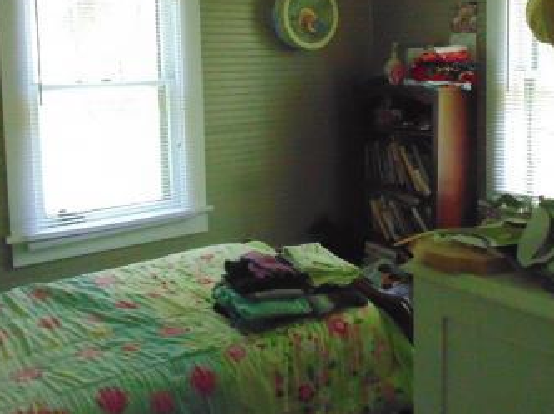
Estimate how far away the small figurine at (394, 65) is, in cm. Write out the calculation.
Endpoints: (392, 42), (400, 83)
Physical size ≈ 22.1 cm
Size in pixels = √((400 - 392)² + (83 - 42)²) = 42 px
Focal length ≈ 610 px
Distance from the camera = focal length × physical size / size in pixels = 610 × 22.1 / 42 = 321.0 cm
